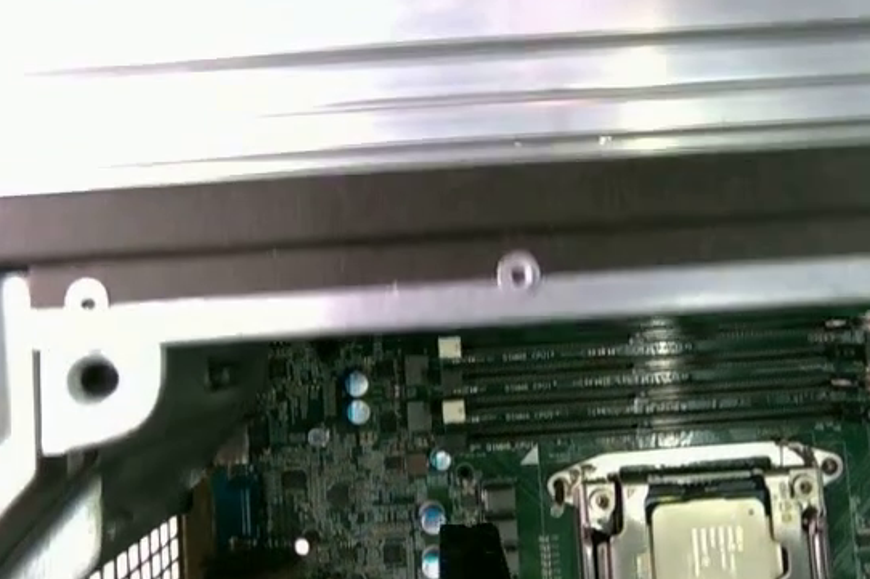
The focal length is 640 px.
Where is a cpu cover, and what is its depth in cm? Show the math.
Pixel: (813, 547)
Endpoints: (583, 567), (826, 548)
Apparent span = √((826 − 583)² + (567 − 548)²) = 244 px
Real span ≈ 8.2 cm
Depth = focal length × real span ÷ apparent span = 640 × 8.2 ÷ 244 = 21.5 cm
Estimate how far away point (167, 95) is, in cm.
25.5
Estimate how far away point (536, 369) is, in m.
0.219
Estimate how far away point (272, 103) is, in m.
0.255
